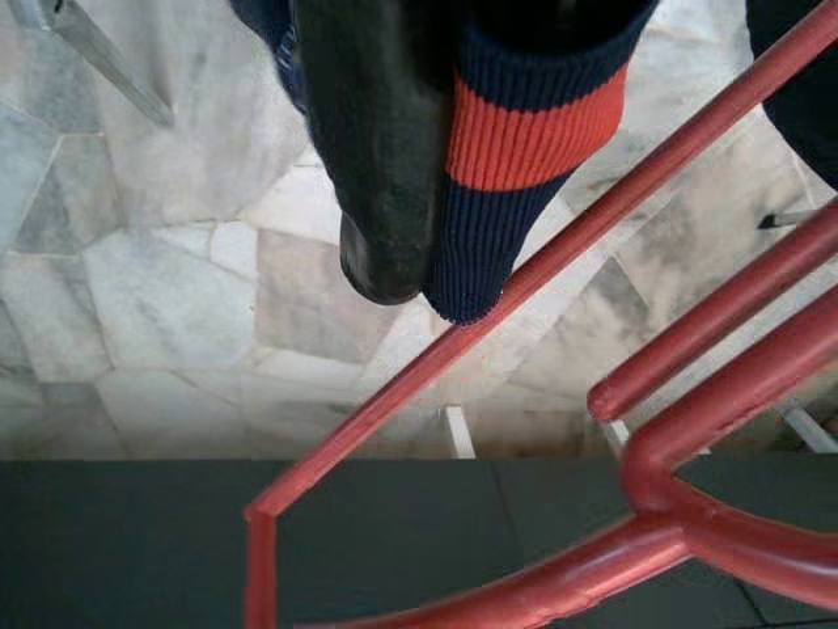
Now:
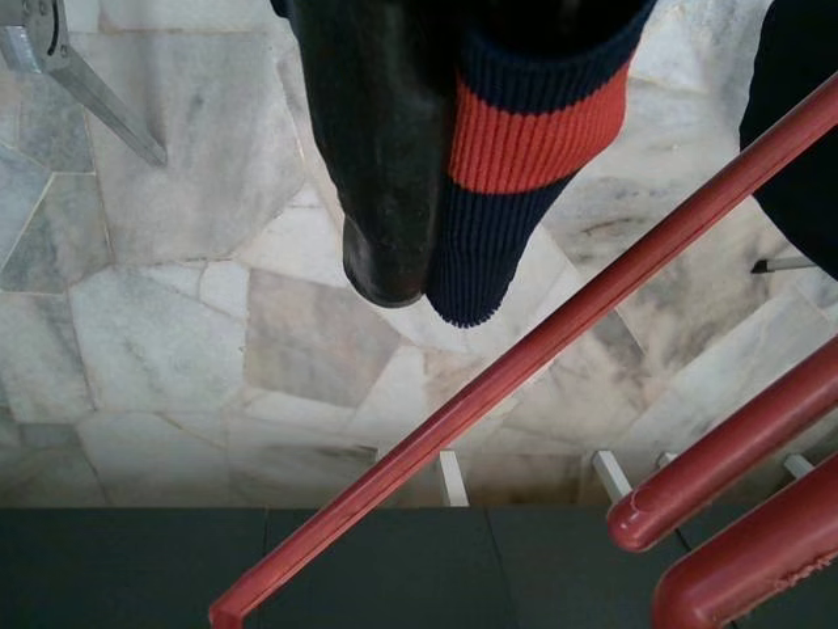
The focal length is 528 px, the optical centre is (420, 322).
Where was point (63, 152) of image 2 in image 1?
[70, 113]
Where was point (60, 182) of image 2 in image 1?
[69, 144]
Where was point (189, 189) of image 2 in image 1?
[196, 149]
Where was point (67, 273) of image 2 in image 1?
[80, 235]
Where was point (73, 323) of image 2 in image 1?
[88, 284]
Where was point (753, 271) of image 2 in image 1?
[761, 227]
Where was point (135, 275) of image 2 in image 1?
[146, 237]
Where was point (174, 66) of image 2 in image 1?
[177, 22]
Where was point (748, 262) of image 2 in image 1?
[755, 217]
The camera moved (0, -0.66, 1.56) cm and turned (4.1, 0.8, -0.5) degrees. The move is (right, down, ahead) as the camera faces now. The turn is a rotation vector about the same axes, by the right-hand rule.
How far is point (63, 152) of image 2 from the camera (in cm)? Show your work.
Match in image 1: (70, 113)
Lens distortion: small
Without the rotation = (70, 113) rotated by (-4.1, -0.8, 0.5) degrees = (70, 151)
Shift in x = 70 - 63 = 7 px, too small to triangulate
Depth ≈ 68.7 cm
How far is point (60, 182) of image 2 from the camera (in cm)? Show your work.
Match in image 1: (69, 144)
Lens distortion: small
Without the rotation = (69, 144) rotated by (-4.1, -0.8, 0.5) degrees = (67, 181)
Shift in x = 67 - 60 = 7 px, too small to triangulate
Depth ≈ 70.8 cm
